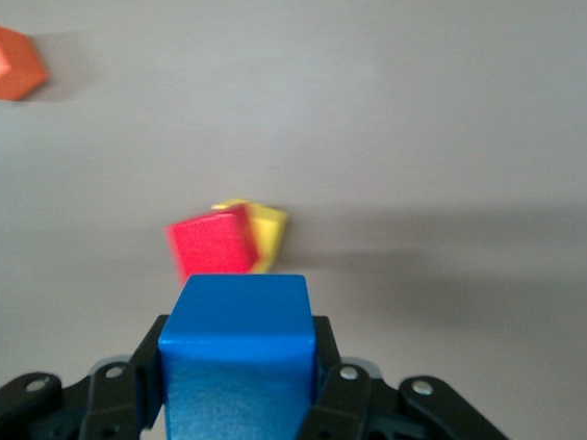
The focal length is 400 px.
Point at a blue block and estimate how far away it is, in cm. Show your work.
Location: (238, 336)
Edges: (161, 357), (314, 357)
Size in the image = 314 - 161 = 153 px
Actual size ~ 4.8 cm
Depth = focal length * actual size / size in the image = 400 * 4.8 / 153 = 12.5 cm
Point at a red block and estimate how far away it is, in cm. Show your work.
Location: (212, 242)
Edges: (174, 257), (253, 236)
Size in the image = sqrt((253 - 174)**2 + (257 - 236)**2) = 82 px
Actual size ~ 6.2 cm
Depth = focal length * actual size / size in the image = 400 * 6.2 / 82 = 30.2 cm
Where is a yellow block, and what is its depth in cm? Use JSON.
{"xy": [268, 221], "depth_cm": 33.7}
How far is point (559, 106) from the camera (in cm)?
31.1
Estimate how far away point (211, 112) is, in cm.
36.6
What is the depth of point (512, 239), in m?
0.329
